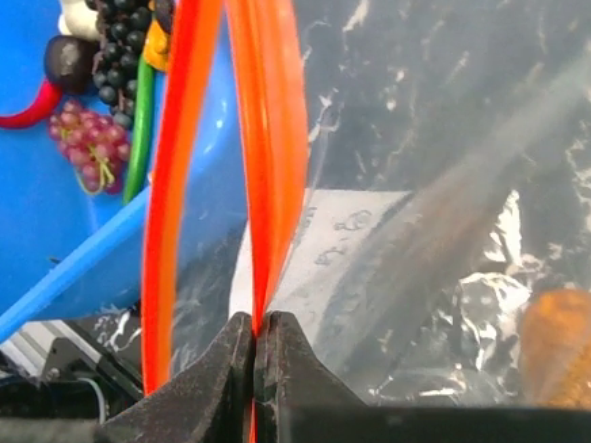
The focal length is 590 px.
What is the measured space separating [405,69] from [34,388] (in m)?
0.365

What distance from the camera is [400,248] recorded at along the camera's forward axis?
39.1 centimetres

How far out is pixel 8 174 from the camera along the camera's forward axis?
1.820 feet

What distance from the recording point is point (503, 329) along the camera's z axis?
1.115 feet

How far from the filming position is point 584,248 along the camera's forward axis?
0.323 meters

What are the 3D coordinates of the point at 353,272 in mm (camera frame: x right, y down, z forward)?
(40, 36, 407)

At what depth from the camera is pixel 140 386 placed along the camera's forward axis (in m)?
0.515

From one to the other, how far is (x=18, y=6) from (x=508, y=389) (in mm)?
597

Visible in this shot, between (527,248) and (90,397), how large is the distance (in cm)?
37.6

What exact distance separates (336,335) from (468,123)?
16.5 centimetres

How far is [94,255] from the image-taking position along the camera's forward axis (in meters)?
0.380

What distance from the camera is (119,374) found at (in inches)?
20.90

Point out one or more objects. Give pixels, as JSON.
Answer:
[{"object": "orange zipper", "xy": [274, 128]}]

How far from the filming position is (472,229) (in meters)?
0.364

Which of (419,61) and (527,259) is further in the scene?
(419,61)

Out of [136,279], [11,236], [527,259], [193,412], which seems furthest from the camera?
[11,236]

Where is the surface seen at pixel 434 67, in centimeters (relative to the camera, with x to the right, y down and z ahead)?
(9.4, -10.4, 40.3)

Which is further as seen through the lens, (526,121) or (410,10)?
(410,10)
